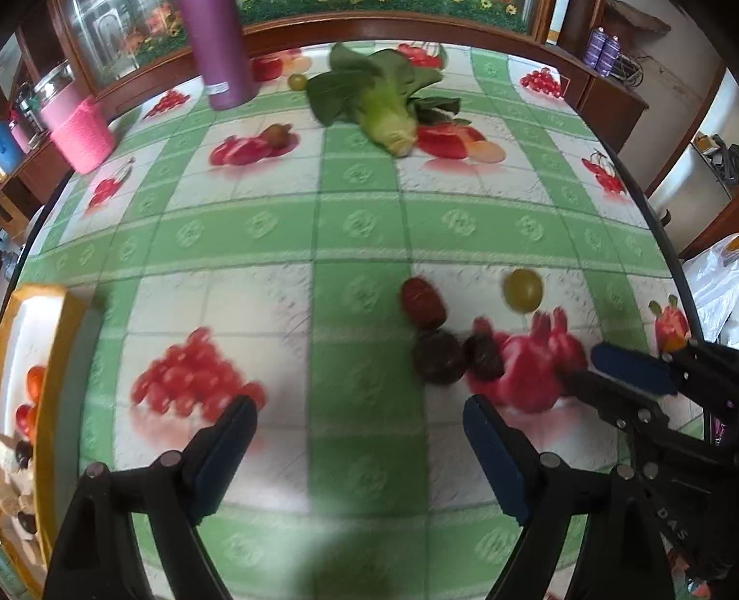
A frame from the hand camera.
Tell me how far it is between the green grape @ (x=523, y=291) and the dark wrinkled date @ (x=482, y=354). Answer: Somewhere around 4.7 cm.
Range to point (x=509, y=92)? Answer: Close to 29.6 cm.
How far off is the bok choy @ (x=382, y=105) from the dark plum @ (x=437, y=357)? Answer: 19.4 cm
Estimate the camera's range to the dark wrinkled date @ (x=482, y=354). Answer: About 13.6 cm from the camera.
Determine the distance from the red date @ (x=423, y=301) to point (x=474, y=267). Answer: approx 5.2 cm
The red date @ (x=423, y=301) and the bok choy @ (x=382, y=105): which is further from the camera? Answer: The bok choy sits farther back.
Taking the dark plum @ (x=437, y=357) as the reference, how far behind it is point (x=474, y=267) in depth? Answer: 4.3 cm farther.
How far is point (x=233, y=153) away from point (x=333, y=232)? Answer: I get 14.4 cm.
